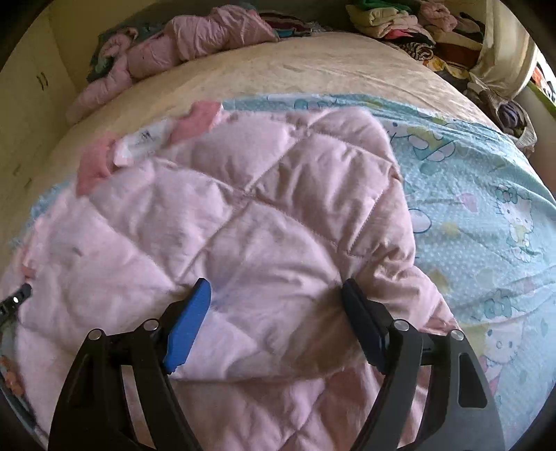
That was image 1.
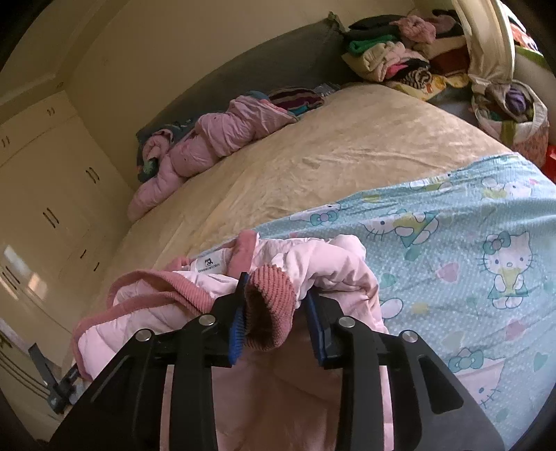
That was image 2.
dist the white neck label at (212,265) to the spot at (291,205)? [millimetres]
About 210 mm.
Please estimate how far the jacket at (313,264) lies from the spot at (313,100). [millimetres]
About 1200 mm.
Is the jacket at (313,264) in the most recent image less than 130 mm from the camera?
Yes.
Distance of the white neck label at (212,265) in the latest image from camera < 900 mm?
Yes.
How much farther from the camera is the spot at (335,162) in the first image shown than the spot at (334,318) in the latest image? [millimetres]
42 mm.
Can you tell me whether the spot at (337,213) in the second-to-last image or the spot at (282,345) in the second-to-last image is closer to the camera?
The spot at (282,345) in the second-to-last image.
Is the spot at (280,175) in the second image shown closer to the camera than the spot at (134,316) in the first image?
No.
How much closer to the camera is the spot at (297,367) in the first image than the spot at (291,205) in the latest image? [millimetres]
382 mm.
